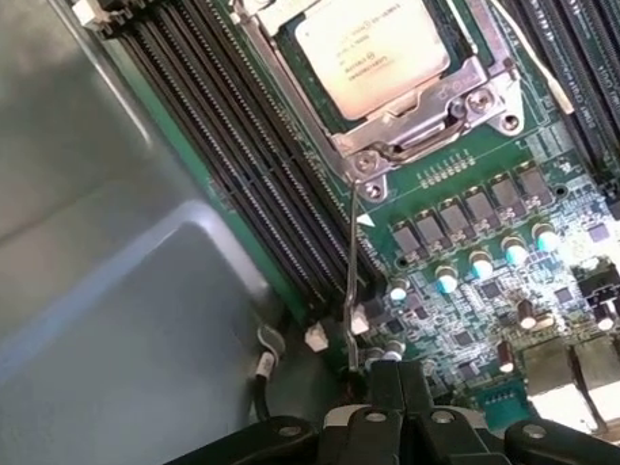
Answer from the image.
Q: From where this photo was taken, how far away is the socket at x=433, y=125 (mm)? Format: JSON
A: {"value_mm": 183}
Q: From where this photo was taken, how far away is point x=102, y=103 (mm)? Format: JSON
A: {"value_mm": 201}
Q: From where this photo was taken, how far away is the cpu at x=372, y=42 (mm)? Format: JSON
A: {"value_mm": 175}
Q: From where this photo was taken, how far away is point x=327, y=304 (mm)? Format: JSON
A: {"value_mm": 227}
